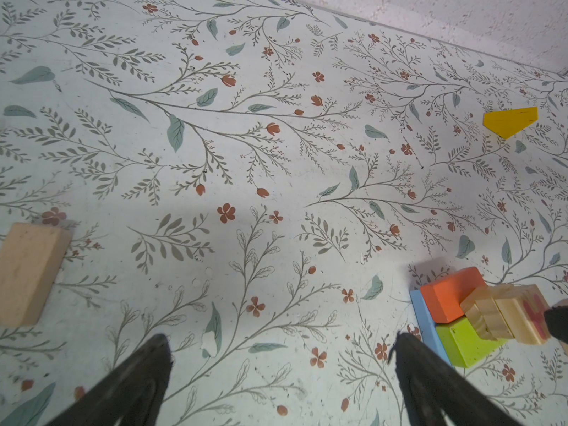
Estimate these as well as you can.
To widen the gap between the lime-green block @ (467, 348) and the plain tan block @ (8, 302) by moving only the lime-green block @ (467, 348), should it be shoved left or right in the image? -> right
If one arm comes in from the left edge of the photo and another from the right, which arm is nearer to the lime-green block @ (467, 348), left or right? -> right
